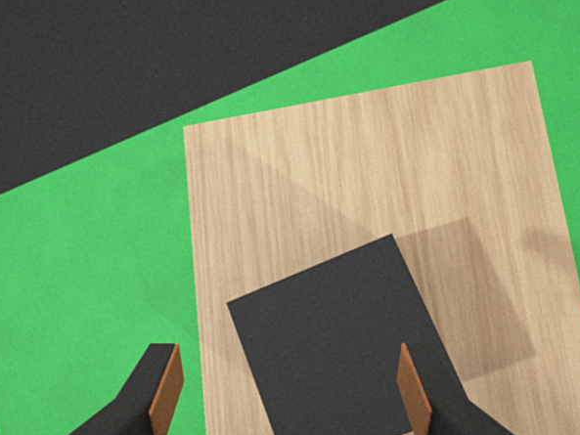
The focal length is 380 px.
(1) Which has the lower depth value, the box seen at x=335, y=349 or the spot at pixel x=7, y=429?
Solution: The box seen at x=335, y=349
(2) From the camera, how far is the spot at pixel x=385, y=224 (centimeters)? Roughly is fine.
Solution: 33 cm
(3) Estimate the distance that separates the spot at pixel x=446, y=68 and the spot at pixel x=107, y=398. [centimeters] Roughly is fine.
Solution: 43 cm
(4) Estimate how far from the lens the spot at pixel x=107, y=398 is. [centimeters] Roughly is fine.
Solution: 36 cm
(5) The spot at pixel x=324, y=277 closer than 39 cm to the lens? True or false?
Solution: True
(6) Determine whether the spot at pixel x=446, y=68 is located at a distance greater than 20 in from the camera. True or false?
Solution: False
